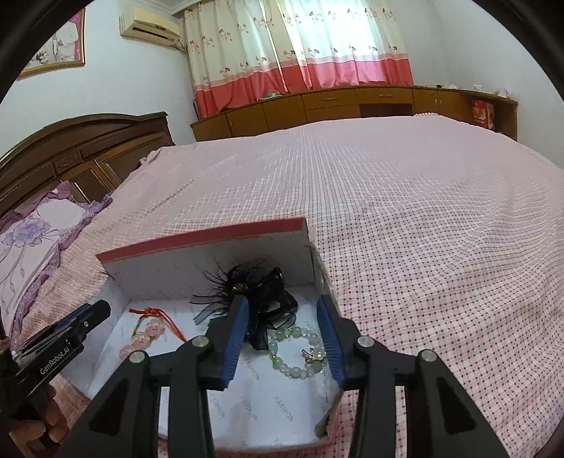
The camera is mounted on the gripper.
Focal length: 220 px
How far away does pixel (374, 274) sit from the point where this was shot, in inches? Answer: 7.8 inches
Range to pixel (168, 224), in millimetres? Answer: 416 millimetres
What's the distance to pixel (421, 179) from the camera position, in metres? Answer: 0.328 metres
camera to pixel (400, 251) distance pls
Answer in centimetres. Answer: 21.2 centimetres
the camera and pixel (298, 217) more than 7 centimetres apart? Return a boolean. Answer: True
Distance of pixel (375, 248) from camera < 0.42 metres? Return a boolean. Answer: True
